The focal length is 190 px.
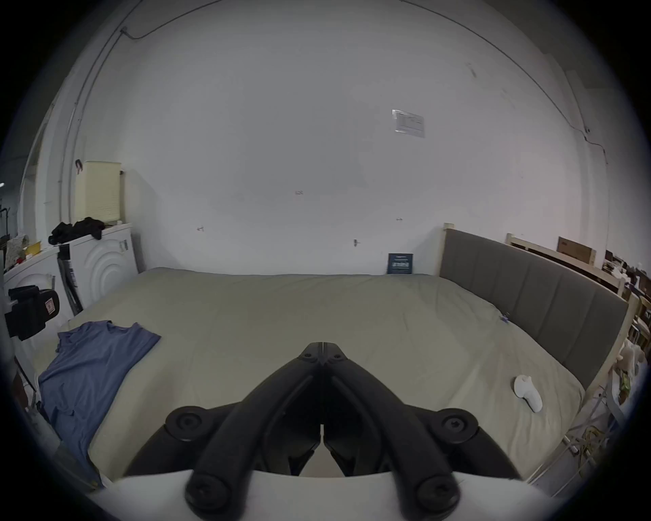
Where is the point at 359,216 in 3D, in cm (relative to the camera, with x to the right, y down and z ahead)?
(19.7, -26.1, 110.2)

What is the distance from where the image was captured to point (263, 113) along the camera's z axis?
0.896 metres

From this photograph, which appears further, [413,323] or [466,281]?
[466,281]

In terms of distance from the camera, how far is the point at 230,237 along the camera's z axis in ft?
3.568

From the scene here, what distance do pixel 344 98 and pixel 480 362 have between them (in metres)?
1.416

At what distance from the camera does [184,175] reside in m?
0.956

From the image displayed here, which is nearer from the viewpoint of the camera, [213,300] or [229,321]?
[229,321]

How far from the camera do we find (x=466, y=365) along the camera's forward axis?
1.315 feet

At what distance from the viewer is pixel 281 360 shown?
0.467 meters

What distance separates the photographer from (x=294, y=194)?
104.6 centimetres

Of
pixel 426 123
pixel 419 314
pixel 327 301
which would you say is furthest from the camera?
pixel 426 123

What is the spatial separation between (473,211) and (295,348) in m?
1.454

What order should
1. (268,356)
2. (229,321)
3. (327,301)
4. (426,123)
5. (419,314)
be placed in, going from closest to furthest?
1. (268,356)
2. (229,321)
3. (419,314)
4. (327,301)
5. (426,123)

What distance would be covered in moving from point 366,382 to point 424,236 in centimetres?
127.1

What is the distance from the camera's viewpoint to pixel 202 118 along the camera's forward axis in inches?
33.67

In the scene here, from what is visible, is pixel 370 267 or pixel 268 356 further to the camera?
pixel 370 267

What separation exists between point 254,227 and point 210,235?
12.12 inches

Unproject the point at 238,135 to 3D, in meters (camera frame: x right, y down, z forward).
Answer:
(-0.523, -0.756, 0.922)

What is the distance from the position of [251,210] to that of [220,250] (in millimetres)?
331

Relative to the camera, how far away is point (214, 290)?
0.832 meters

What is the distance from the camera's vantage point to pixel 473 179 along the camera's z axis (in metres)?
1.048

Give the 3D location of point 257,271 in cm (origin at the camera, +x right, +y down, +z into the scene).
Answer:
(-42.3, 6.7, 115.0)

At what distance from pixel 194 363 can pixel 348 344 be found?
44.9 cm
